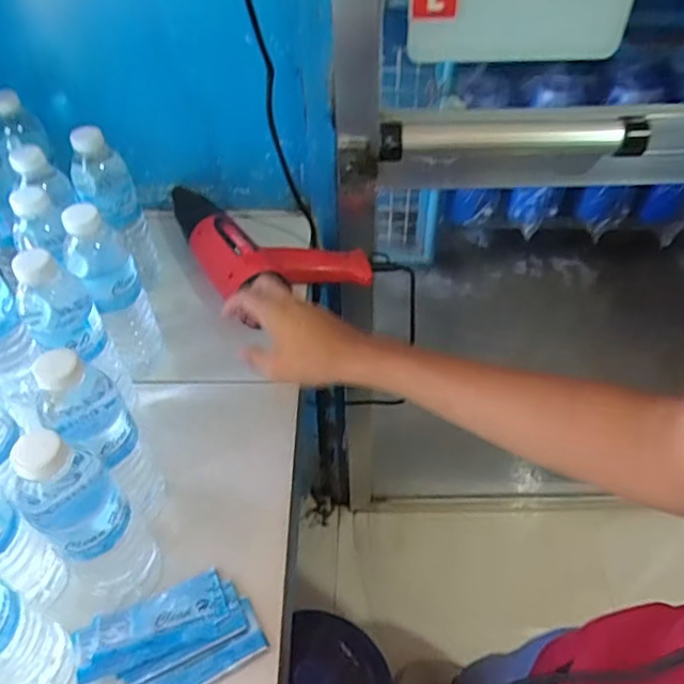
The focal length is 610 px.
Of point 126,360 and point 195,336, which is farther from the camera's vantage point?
point 195,336

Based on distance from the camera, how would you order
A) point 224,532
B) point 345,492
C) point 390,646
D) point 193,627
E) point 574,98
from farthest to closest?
1. point 574,98
2. point 345,492
3. point 390,646
4. point 224,532
5. point 193,627

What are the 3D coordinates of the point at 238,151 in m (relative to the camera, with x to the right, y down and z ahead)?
(-0.137, -0.254, 0.816)

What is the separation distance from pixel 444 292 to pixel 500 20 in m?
1.39

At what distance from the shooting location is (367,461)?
1360 millimetres

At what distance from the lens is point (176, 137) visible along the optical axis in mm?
807

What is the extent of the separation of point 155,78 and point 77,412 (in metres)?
0.46

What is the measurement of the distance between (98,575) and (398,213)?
5.160ft

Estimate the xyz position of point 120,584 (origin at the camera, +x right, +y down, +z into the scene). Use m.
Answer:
(-0.189, 0.206, 0.522)

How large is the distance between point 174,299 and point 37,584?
0.37m

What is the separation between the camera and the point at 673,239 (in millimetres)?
1913

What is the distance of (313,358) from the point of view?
1.647 feet

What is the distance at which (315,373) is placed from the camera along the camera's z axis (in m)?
0.51

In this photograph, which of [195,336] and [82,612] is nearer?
[82,612]

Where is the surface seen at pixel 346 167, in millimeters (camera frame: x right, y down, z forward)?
(6, -208, 731)

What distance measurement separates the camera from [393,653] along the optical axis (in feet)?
3.95

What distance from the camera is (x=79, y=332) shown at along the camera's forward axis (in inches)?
21.44

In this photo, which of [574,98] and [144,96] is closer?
[144,96]

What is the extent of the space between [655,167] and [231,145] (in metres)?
0.53

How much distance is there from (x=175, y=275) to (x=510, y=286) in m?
1.36

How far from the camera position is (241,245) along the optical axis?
70.9cm

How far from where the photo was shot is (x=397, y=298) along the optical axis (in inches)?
76.99

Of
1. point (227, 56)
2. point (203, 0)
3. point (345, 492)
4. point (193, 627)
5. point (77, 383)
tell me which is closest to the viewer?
point (77, 383)
